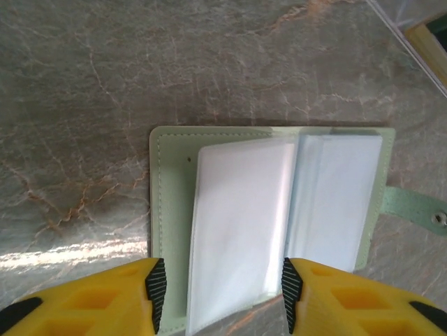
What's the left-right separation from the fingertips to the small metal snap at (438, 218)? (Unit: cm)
Maybe 13.7 cm right.
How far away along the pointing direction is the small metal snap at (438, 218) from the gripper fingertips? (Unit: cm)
Looks like 7.5 cm.
